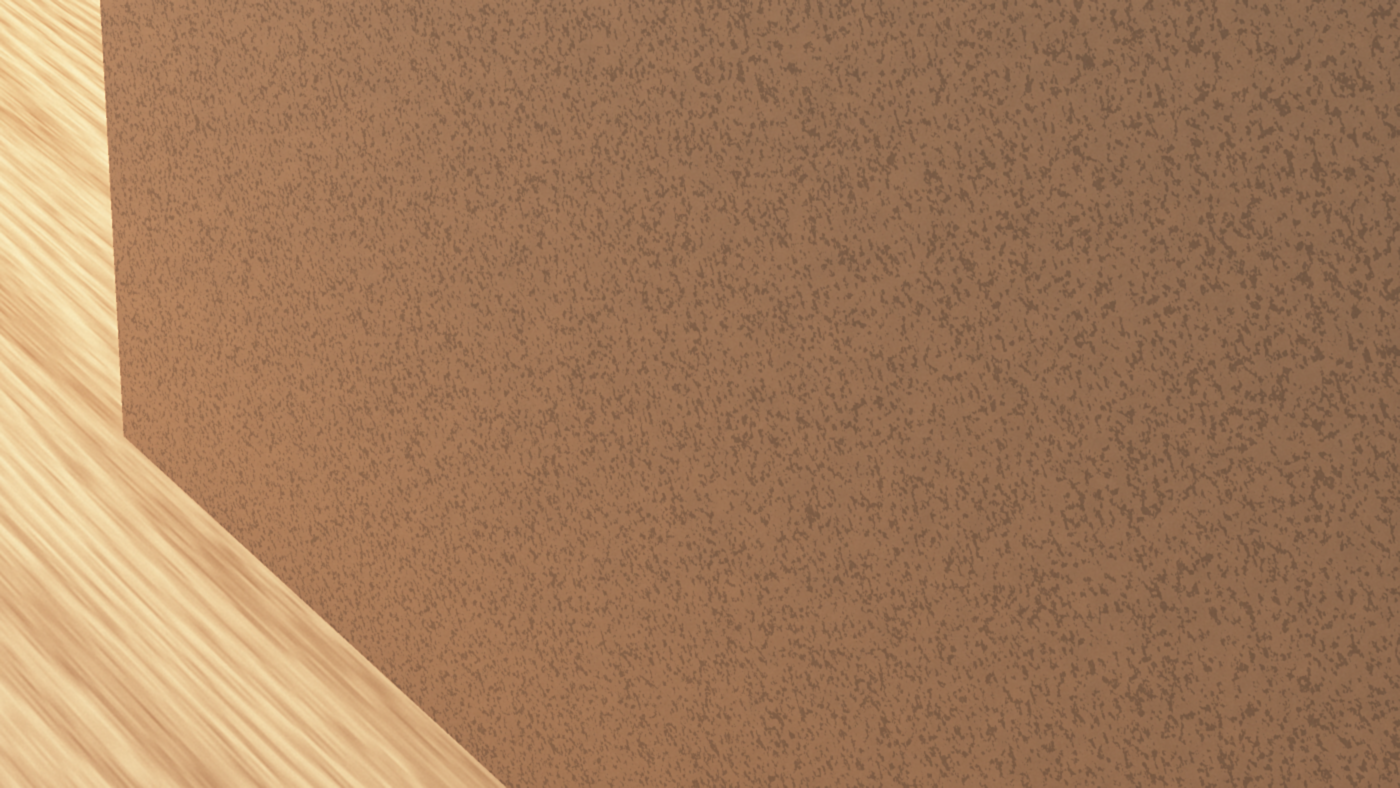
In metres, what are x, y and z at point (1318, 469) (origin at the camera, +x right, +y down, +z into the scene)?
(0.055, 0.007, 0.271)

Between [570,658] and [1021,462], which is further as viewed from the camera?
[570,658]

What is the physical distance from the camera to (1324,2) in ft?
0.84

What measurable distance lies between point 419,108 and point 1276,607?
154 millimetres

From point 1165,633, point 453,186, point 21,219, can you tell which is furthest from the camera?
point 21,219

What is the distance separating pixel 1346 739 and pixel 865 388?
0.234 ft

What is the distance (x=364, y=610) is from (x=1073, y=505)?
166mm

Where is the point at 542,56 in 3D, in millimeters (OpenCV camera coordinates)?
(-19, -40, 363)

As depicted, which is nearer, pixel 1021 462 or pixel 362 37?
pixel 1021 462

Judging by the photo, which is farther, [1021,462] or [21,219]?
[21,219]

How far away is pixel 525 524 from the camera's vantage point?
39.5cm

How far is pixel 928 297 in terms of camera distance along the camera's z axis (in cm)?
31.2

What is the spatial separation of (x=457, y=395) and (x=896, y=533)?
0.09m

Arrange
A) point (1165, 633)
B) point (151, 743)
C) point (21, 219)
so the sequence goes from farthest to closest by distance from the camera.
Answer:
point (21, 219), point (151, 743), point (1165, 633)

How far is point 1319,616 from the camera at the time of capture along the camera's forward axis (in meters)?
0.28

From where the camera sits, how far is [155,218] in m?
0.47

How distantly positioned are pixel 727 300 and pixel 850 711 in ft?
0.16

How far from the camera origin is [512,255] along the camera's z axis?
15.00 inches

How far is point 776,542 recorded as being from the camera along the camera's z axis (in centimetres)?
34.7

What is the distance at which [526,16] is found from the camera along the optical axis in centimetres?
36.4

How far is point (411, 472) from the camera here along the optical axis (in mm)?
419

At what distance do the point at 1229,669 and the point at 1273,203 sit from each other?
47 mm

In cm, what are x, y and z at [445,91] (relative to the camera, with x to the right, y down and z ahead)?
(-3.2, -3.8, 38.5)
